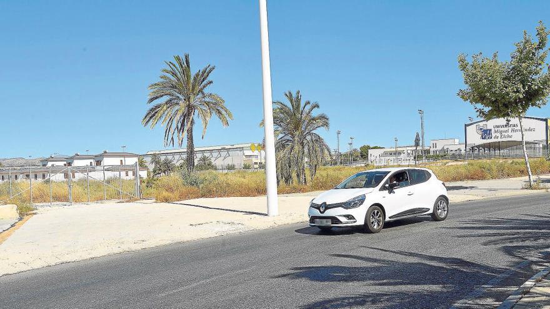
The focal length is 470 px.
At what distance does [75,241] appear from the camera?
11805 mm

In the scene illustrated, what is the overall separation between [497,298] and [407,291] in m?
1.02

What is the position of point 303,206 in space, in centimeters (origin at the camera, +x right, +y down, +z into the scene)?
(112, 206, 1841)

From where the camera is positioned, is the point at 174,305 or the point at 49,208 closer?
the point at 174,305

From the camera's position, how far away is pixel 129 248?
10656 millimetres

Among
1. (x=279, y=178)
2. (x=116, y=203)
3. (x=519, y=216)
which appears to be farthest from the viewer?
(x=279, y=178)

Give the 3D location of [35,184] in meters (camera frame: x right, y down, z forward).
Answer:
(-13.91, 1.74, 27.20)

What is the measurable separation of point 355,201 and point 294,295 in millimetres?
5168

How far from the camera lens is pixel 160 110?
29078 mm

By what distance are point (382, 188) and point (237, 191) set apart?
15.8 meters

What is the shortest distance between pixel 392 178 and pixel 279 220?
4185mm

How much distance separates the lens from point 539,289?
554cm

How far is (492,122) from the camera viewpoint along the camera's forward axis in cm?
7888

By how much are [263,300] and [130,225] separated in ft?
33.2

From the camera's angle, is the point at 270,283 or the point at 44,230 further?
the point at 44,230

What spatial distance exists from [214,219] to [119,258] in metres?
5.95

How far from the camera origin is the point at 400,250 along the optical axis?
8.61m

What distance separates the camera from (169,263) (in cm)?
856

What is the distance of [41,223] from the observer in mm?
16328

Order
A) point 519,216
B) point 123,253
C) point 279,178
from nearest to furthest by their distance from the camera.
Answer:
point 123,253, point 519,216, point 279,178

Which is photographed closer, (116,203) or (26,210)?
(26,210)

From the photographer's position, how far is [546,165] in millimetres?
37438

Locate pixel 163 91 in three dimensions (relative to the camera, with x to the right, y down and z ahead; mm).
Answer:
(-7019, -3971, 29484)
